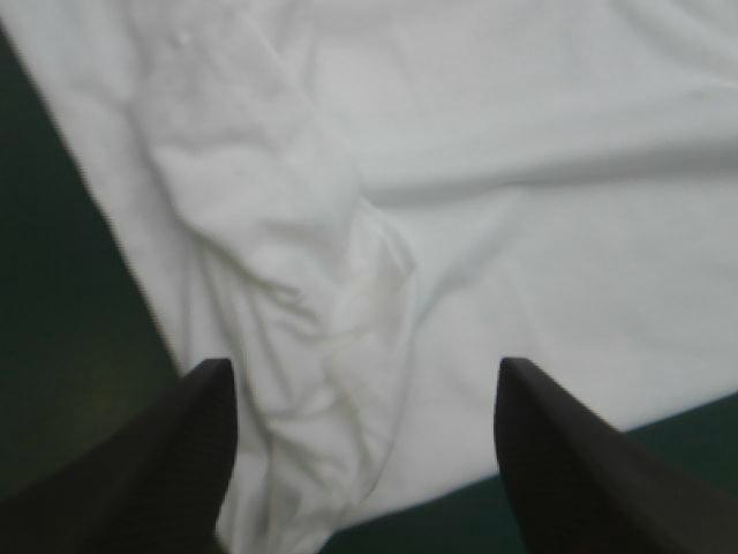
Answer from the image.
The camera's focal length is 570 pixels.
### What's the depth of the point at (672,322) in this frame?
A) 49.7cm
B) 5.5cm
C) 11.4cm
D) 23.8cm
D

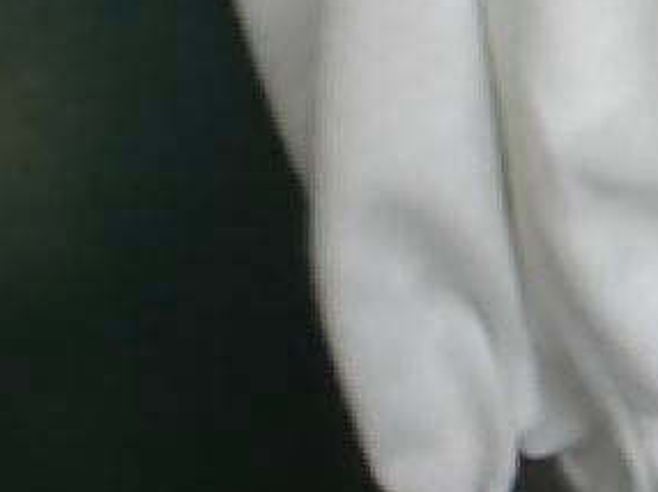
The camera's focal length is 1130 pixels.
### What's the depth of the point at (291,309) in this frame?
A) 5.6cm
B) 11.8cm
B

